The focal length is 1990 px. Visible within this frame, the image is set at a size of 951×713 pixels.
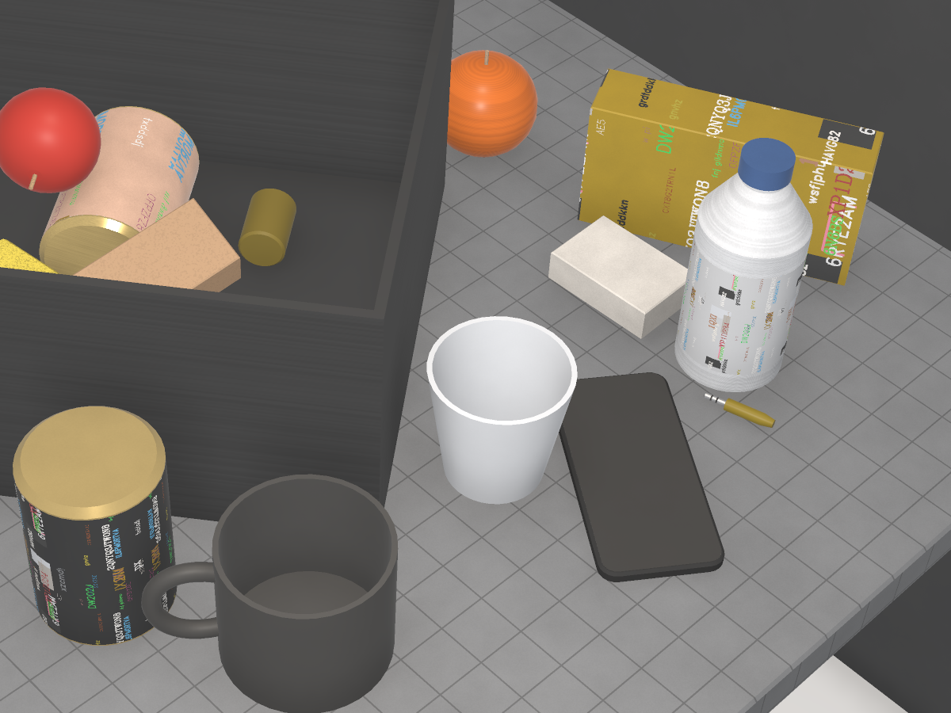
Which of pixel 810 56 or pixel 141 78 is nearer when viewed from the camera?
pixel 141 78

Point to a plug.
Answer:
[742, 410]

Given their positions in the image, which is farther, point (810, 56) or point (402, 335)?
point (810, 56)

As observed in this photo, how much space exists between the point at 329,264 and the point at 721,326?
0.828 feet

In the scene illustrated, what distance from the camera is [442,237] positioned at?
49.60 inches

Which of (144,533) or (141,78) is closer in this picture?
(144,533)

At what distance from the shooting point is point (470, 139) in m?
1.282

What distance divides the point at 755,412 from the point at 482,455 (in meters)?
0.183

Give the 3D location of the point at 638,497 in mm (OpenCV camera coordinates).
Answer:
(91, 78, 1106)

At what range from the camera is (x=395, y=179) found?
50.72 inches

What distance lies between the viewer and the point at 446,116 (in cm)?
123.8

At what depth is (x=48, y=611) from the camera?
1017mm

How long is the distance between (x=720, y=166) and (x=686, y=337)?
115 mm

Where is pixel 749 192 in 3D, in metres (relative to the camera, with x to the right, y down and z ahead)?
(0.151, -0.091, 1.095)

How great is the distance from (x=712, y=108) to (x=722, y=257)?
14.5 cm

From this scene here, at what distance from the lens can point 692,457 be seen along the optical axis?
3.708ft

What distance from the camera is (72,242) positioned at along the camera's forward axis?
115.4cm

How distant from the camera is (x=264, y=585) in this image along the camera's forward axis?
3.460 feet
